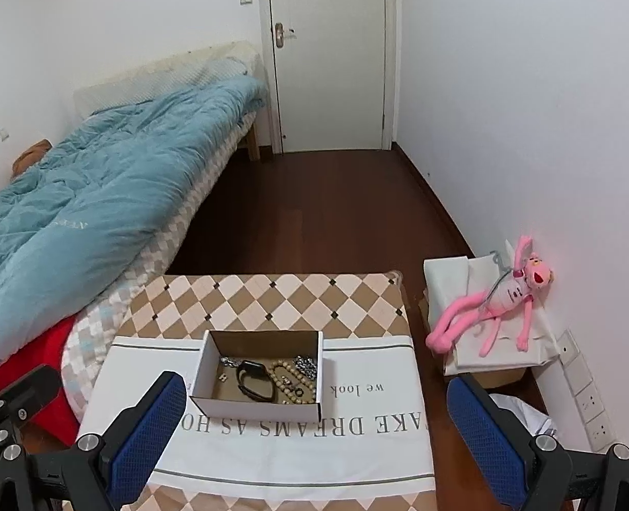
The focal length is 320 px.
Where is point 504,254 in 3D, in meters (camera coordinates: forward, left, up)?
(0.956, -0.658, 0.017)

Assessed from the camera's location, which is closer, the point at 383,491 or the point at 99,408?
the point at 383,491

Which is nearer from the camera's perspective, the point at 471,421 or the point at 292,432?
the point at 471,421

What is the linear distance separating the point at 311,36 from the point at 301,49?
130 mm

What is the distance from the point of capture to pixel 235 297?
61.4 centimetres

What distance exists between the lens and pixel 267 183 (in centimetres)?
200.5

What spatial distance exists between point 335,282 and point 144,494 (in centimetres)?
52.1

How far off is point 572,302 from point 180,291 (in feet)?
3.195

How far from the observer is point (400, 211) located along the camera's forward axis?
66.46 inches

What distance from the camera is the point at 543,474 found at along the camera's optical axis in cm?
4.7

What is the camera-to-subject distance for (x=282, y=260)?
1.401 m

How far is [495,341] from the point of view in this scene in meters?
0.773

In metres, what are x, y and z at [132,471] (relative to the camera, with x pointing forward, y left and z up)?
(0.061, 0.051, -0.058)

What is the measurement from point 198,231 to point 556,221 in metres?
1.584

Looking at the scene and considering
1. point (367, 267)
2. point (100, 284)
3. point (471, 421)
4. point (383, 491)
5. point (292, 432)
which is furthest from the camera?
point (367, 267)

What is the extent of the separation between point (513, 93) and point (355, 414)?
1.052 meters

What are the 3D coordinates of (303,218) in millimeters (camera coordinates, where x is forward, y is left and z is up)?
(1665, 59, 198)

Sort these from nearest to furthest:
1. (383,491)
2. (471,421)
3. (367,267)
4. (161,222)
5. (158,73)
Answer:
1. (471,421)
2. (383,491)
3. (161,222)
4. (367,267)
5. (158,73)

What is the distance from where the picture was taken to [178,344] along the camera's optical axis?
525 millimetres

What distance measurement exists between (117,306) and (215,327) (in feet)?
0.832

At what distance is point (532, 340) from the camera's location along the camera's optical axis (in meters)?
0.741

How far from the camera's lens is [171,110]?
5.156 feet

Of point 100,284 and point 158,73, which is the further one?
point 158,73
